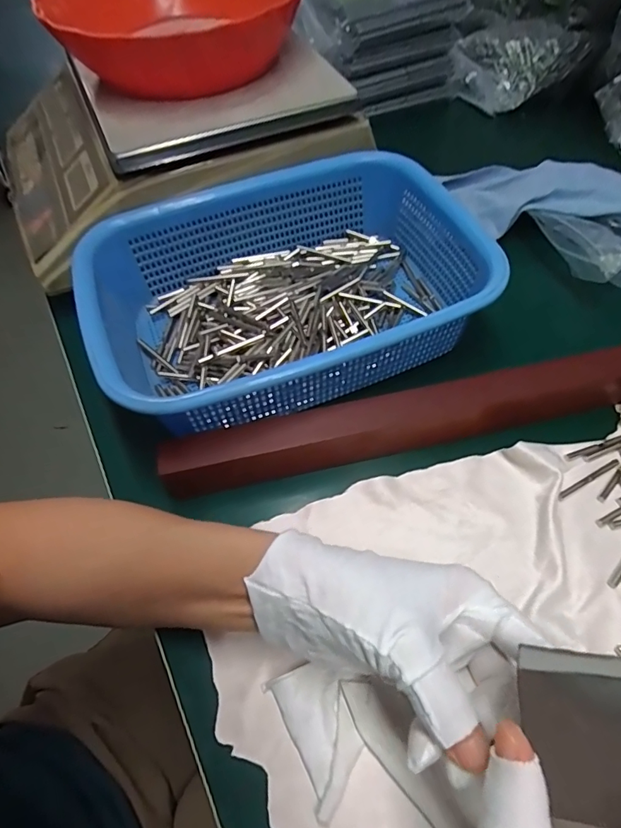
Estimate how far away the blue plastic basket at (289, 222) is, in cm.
35.0
